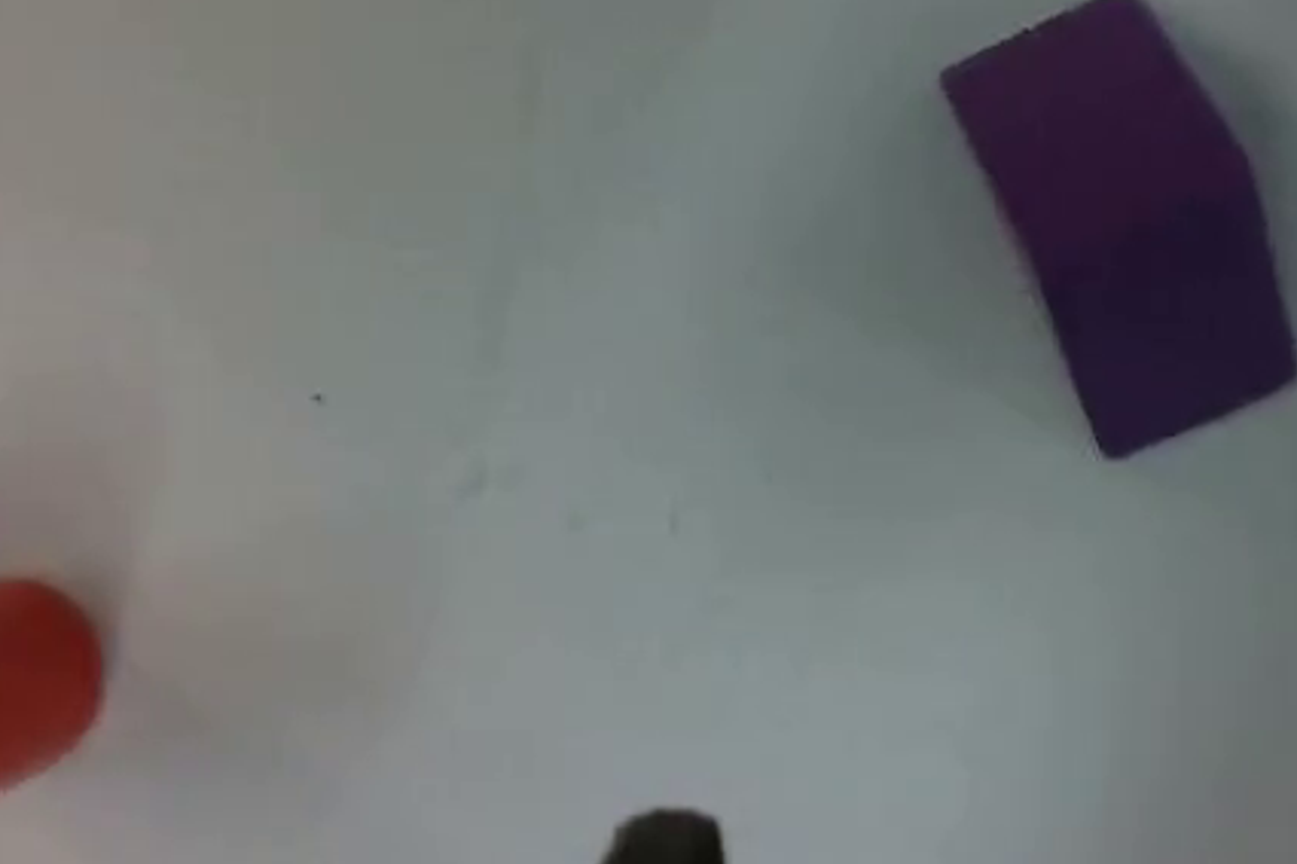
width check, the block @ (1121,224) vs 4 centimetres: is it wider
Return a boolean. False
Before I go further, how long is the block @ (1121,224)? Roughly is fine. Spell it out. Six centimetres.
